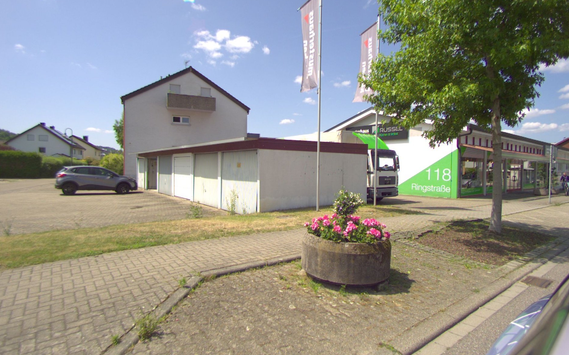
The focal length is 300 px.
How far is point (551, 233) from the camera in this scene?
26.1 feet

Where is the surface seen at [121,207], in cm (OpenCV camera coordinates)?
(-634, 113, 1155)

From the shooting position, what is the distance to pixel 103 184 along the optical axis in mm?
16871

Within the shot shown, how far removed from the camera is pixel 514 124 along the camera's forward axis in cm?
735

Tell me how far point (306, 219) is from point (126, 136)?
77.0ft

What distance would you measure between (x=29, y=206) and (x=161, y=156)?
738 centimetres

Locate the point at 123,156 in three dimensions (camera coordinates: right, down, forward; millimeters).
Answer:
(-14084, -1737, 26052)

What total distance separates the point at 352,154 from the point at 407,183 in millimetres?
10665

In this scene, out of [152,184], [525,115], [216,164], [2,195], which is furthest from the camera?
[152,184]

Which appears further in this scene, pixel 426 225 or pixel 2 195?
pixel 2 195

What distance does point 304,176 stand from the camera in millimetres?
10474

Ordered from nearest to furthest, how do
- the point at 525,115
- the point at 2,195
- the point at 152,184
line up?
1. the point at 525,115
2. the point at 2,195
3. the point at 152,184

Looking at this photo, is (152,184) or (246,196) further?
(152,184)

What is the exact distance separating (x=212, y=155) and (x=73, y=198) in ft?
25.7

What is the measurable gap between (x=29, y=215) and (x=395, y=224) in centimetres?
1082

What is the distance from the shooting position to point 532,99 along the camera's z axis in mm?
7159

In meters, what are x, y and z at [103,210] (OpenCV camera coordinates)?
(-6.57, 1.14, 10.77)

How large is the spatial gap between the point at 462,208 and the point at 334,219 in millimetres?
6787

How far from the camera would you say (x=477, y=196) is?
64.0ft

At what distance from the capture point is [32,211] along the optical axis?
10099 millimetres

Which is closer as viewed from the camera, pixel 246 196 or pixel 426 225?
pixel 426 225

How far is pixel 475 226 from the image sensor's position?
25.4ft

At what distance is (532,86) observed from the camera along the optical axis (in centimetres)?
719
